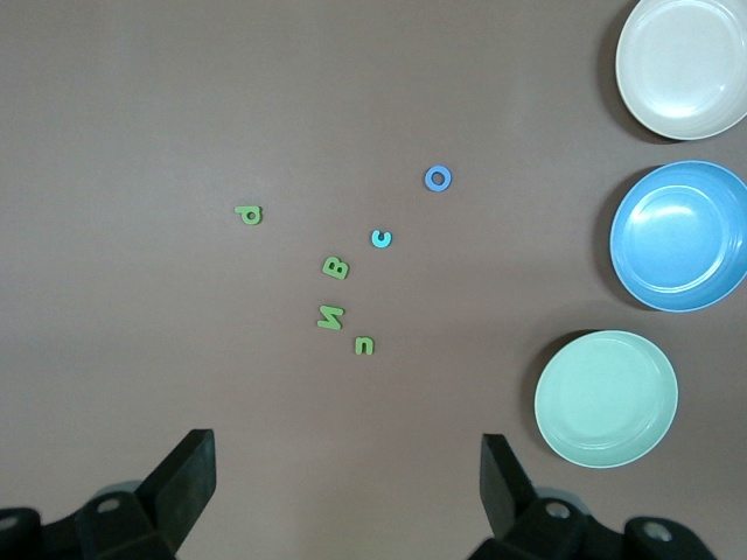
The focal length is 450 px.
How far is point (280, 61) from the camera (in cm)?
57.9
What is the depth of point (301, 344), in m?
0.629
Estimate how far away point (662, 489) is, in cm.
66.0
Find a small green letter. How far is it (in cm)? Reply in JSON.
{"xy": [333, 267], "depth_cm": 61.2}
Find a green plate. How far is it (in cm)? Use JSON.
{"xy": [605, 397], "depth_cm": 63.4}
